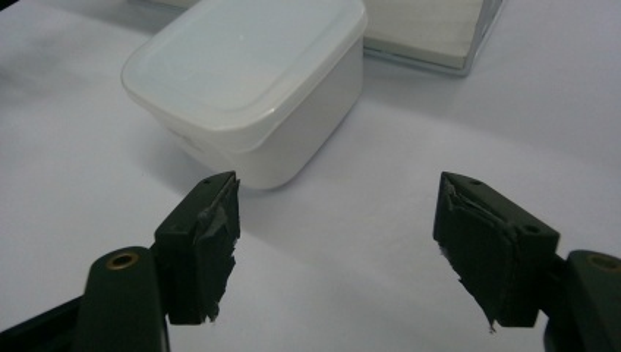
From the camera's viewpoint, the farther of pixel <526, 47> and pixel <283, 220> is pixel <526, 47>.
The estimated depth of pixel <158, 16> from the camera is 343mm.
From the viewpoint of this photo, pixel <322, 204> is 187mm away.
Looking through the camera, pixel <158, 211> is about 205mm away.
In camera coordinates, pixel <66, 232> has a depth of 207mm.
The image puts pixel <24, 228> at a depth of 214mm.
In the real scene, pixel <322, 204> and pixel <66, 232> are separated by 169mm, point to point.
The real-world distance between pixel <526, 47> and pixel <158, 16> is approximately 350mm.
